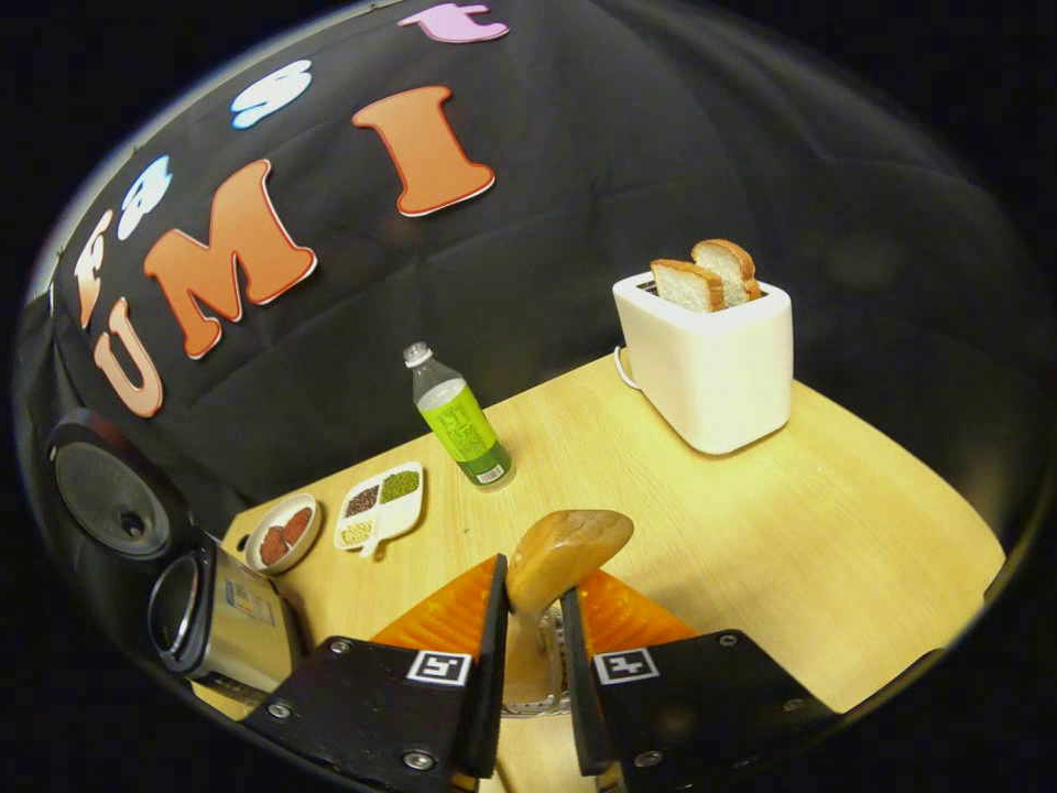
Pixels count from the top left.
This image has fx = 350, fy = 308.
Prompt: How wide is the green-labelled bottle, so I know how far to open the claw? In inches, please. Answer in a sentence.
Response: The green-labelled bottle has a width of 2.4 in.

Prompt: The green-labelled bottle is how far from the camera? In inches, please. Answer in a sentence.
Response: The distance from the camera to the green-labelled bottle is 14.2 in.

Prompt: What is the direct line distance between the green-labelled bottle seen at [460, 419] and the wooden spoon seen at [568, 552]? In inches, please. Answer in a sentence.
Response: The distance from the green-labelled bottle to the wooden spoon is 10.6 in.

